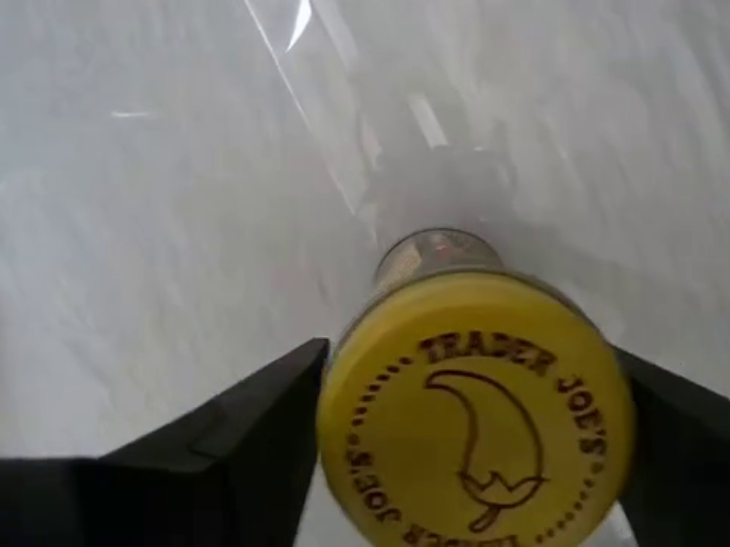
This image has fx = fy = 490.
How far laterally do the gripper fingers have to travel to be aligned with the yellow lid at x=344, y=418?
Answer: 2.0 cm to the left
